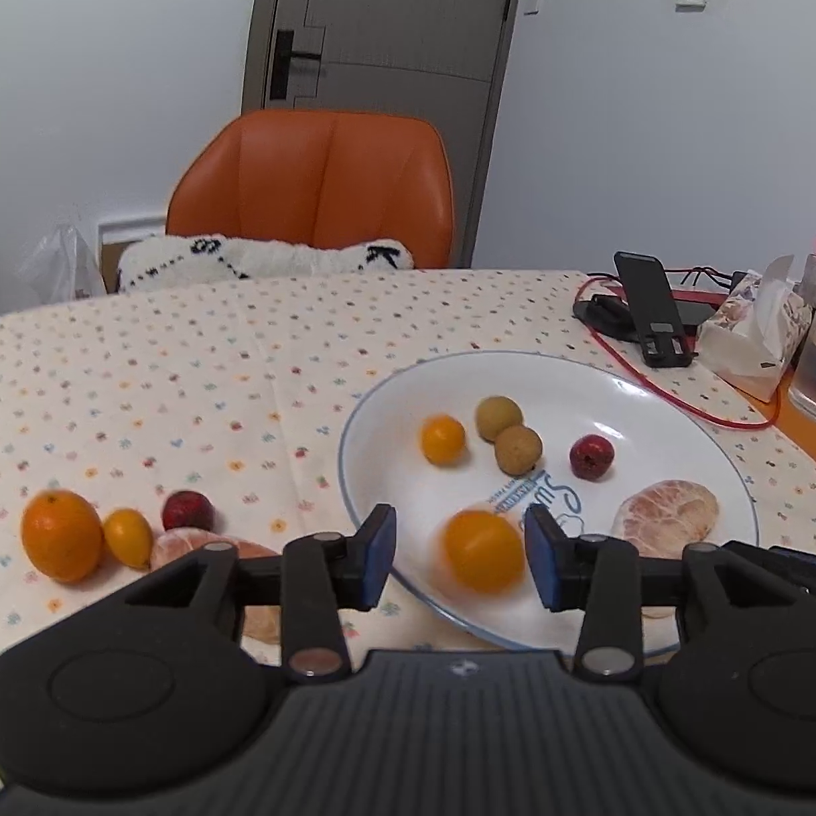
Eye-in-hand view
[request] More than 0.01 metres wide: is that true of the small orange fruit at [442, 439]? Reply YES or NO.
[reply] YES
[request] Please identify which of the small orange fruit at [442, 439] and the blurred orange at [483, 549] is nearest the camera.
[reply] the blurred orange
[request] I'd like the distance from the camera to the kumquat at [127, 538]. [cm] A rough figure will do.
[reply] 17 centimetres
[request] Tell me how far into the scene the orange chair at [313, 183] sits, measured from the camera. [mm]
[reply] 739 millimetres
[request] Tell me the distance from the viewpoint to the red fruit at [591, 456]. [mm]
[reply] 264 millimetres
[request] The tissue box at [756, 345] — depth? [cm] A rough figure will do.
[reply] 39 centimetres
